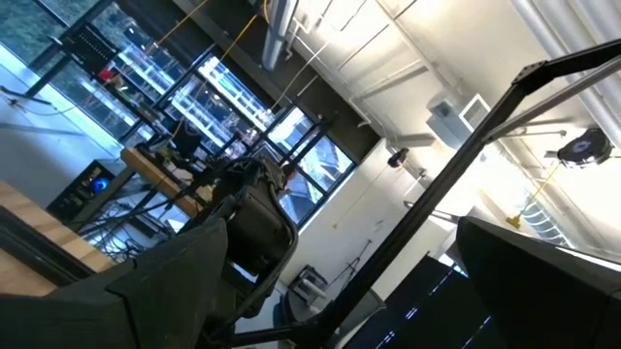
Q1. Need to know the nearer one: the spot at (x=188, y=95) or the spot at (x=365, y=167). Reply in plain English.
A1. Closer: the spot at (x=188, y=95)

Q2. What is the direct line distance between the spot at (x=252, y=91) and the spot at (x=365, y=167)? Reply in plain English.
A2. I'd say 2.13 m.

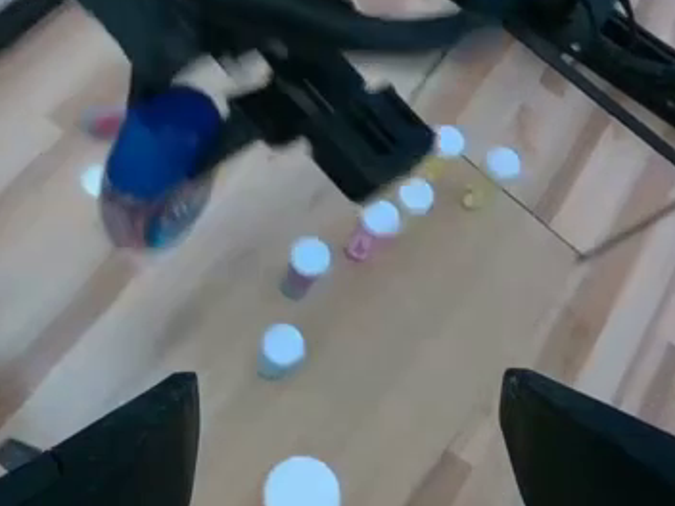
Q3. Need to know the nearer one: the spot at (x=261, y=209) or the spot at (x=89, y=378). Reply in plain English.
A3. Closer: the spot at (x=89, y=378)

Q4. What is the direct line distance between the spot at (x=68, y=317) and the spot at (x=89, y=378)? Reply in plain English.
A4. I'd say 0.05 m.

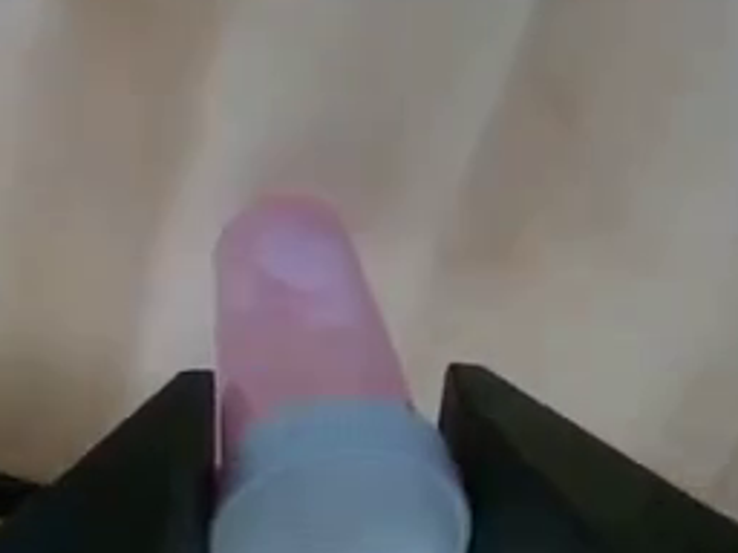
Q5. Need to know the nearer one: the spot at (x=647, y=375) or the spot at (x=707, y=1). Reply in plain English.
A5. Closer: the spot at (x=707, y=1)

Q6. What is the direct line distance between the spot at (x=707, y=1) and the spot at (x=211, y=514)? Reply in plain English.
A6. I'd say 0.11 m.

